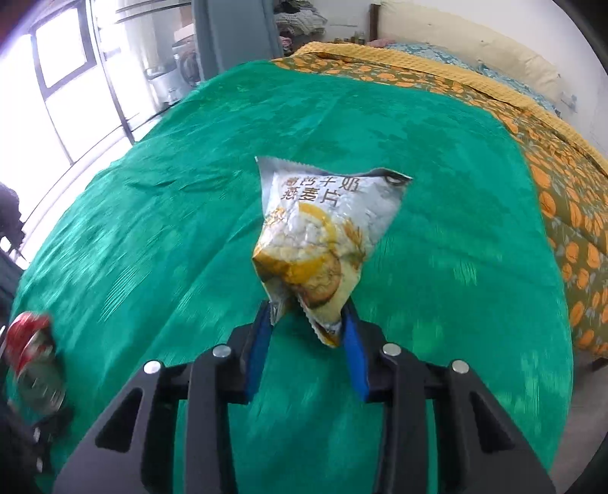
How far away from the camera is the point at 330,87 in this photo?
1.204 ft

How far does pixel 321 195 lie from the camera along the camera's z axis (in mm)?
102

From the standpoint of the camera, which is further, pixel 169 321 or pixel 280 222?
pixel 169 321

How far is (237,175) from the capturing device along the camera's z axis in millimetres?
209

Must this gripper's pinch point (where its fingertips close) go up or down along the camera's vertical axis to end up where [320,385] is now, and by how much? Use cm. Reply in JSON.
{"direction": "down", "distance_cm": 3.1}

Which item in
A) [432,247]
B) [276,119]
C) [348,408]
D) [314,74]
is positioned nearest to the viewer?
[348,408]

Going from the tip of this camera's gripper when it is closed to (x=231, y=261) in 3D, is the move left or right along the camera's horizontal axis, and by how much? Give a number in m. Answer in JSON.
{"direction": "left", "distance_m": 0.050}

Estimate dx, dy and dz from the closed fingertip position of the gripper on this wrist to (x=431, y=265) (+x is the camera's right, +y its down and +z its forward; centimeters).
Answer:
(8.4, -2.6, 1.1)

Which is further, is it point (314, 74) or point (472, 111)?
point (314, 74)

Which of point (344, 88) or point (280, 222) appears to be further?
point (344, 88)

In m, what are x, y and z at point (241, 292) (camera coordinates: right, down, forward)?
(-0.039, 0.025, 0.137)

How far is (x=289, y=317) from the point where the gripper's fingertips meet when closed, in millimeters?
10

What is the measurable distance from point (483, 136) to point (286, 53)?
1820 mm

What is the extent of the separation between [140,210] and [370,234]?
0.728 feet

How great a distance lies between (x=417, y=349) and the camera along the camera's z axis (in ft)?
0.360

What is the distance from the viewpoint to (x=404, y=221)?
0.539 feet

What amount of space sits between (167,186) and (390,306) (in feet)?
0.779

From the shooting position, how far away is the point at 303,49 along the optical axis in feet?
2.179

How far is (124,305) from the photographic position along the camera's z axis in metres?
0.132

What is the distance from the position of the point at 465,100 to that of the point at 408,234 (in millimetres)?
516

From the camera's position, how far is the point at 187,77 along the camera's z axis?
1.625m

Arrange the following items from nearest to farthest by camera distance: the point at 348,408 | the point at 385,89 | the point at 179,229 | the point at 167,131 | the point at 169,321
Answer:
the point at 348,408 < the point at 169,321 < the point at 179,229 < the point at 167,131 < the point at 385,89

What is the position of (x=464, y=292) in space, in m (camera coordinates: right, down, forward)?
(0.104, 0.028, 0.126)

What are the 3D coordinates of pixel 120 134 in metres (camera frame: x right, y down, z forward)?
(-2.170, -1.363, 1.865)

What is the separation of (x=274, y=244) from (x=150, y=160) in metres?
0.290

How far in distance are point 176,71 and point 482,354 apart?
282.3cm

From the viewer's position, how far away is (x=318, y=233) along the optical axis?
3.79 inches
